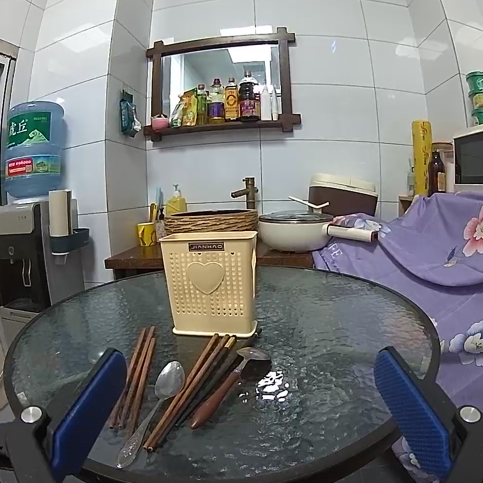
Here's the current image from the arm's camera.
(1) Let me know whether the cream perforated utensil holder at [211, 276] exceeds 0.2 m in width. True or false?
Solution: false
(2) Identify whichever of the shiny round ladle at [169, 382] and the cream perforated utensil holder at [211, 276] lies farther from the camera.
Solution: Farther: the cream perforated utensil holder
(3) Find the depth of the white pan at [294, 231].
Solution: Roughly 1.040 m from the viewpoint.
